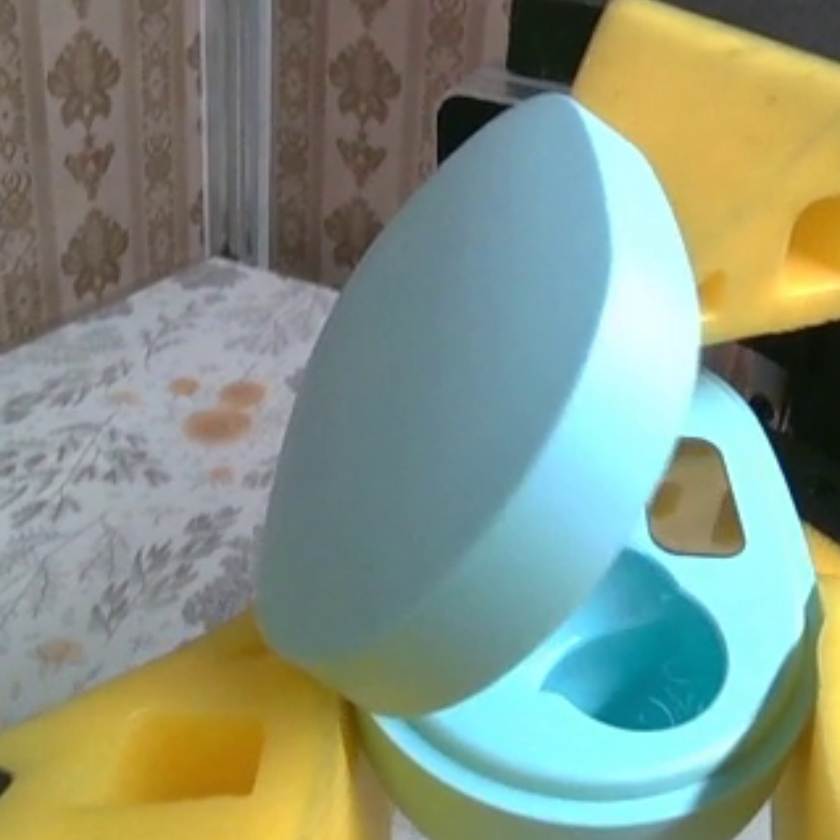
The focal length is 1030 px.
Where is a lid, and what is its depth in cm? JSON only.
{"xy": [498, 380], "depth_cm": 6.4}
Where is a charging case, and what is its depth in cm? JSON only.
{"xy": [580, 683], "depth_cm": 7.8}
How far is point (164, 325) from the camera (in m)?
0.744
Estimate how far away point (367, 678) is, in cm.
6.4
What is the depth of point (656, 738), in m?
0.068
